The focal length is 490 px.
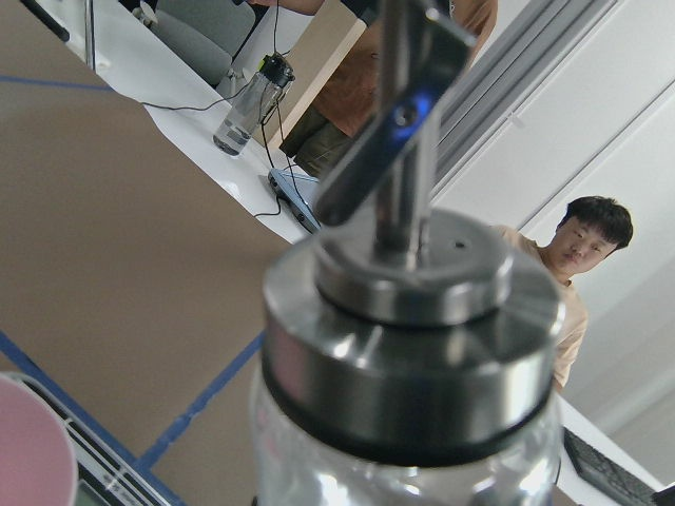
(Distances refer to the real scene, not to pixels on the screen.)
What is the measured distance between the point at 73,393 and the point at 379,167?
27.1 cm

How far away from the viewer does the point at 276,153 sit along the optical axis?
1.319 metres

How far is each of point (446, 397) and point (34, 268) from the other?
34.3 centimetres

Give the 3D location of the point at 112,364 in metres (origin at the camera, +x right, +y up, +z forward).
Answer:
(-0.161, -0.080, 0.347)

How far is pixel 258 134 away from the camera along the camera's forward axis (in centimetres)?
127.7

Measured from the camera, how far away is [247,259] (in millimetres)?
579

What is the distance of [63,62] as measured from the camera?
64.9 cm

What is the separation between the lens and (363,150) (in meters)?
0.147

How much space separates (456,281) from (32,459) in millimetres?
149

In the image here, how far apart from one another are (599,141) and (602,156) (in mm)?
70

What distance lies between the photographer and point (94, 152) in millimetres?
536

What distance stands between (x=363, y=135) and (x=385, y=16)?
3.3cm

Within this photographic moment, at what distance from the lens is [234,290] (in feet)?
1.689

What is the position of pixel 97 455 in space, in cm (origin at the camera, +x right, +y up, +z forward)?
(-13.3, -11.3, 26.9)

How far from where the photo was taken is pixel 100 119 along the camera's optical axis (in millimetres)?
599

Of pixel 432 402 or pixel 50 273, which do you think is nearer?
pixel 432 402

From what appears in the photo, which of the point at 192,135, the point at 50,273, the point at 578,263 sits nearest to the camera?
the point at 50,273

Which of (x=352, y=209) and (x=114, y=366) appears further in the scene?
(x=114, y=366)

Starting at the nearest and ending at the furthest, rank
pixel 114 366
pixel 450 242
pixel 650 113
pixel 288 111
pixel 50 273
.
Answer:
pixel 450 242, pixel 114 366, pixel 50 273, pixel 288 111, pixel 650 113

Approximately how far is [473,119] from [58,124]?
457 mm

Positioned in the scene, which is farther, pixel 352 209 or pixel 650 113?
pixel 650 113

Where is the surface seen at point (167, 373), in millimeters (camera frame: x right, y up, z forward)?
(-131, -94, 373)

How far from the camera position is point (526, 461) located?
0.180 m
